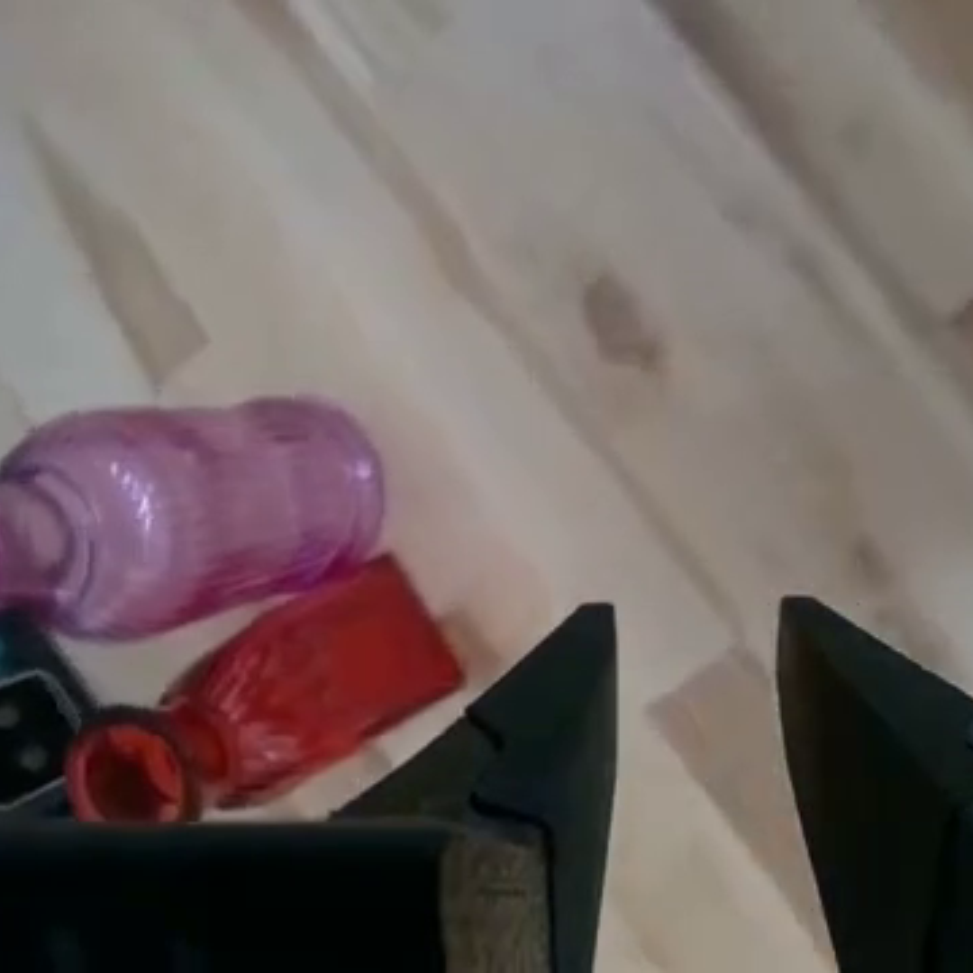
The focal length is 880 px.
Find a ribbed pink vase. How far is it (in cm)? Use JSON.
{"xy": [160, 514], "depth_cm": 21.2}
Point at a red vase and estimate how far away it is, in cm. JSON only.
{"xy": [341, 663], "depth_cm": 25.1}
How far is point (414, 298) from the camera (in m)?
0.287
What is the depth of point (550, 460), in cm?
28.1
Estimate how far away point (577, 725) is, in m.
0.073
